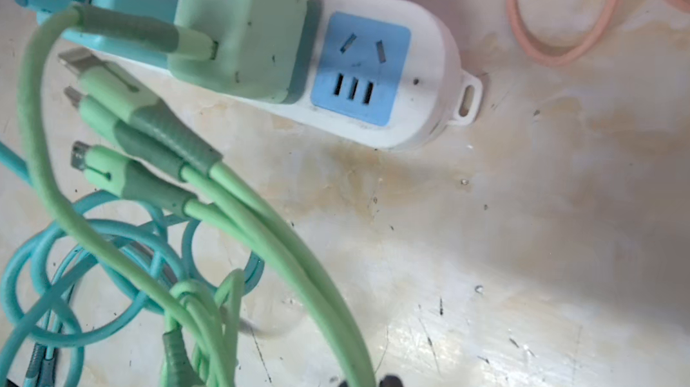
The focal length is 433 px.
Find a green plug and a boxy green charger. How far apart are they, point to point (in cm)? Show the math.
Green plug: at (176, 46), depth ≈ 11.9 cm
Boxy green charger: at (250, 22), depth ≈ 13.0 cm
Gap in the image plane ≈ 2.0 cm
Depth gap = 13.0 - 11.9 = 1.1 cm
Total distance = √(gap in the image plane² + depth gap²) = √(2.0² + 1.1²) = 2.3 cm
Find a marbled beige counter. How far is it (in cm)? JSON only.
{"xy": [639, 323], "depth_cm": 14.9}
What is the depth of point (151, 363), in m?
0.238
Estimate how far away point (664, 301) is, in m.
0.146
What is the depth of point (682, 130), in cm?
14.4
